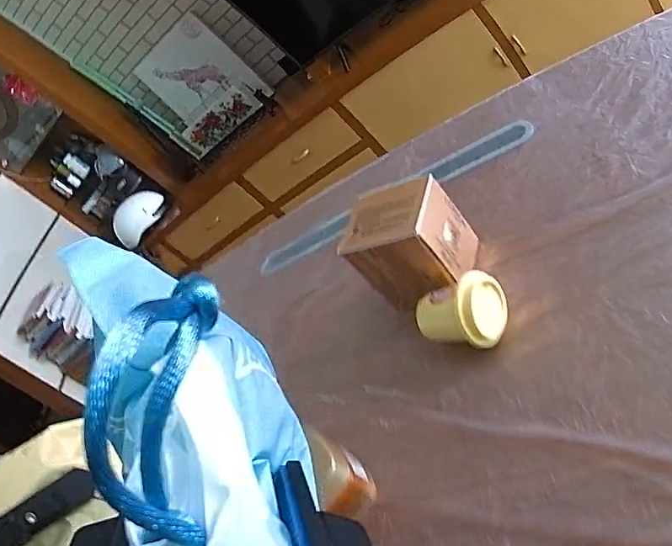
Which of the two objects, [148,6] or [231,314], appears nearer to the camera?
[231,314]

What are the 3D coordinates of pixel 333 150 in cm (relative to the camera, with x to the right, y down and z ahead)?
(0.1, -42.0, 174.9)

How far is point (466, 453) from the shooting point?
22.1 centimetres

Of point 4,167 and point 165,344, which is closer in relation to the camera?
point 165,344

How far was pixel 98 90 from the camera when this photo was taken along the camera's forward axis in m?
2.020

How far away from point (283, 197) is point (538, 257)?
65.63 inches

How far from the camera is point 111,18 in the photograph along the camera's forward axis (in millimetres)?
1862

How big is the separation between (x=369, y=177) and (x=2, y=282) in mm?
1937

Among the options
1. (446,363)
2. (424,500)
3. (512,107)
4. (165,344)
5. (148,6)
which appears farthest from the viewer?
(148,6)

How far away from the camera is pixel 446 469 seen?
222mm

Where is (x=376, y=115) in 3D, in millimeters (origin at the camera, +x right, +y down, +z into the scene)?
(147, -518, 1659)

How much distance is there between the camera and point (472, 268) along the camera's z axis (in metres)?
0.294

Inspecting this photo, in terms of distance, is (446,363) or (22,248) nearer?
(446,363)

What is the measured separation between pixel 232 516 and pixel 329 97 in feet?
5.451

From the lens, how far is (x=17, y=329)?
1.766 metres

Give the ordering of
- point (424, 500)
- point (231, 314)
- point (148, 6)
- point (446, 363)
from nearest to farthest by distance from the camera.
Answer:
1. point (424, 500)
2. point (446, 363)
3. point (231, 314)
4. point (148, 6)

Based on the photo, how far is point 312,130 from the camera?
170.2 cm

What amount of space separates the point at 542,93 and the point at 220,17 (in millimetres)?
1895

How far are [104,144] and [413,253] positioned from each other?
2.167 m

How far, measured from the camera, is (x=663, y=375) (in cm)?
18.1

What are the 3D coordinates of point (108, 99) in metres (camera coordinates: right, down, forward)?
(-0.951, -0.801, 2.045)

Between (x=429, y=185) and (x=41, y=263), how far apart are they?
85.48 inches

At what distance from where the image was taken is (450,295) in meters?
0.246
